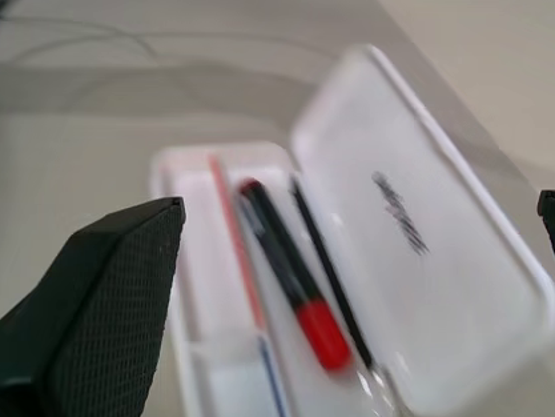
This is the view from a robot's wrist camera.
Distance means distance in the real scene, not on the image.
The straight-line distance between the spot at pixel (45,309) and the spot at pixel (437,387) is twenty-one centimetres.
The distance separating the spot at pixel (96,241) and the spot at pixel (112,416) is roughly two centimetres.
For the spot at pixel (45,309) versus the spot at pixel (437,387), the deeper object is the spot at pixel (437,387).
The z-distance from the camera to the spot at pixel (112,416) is seven centimetres.
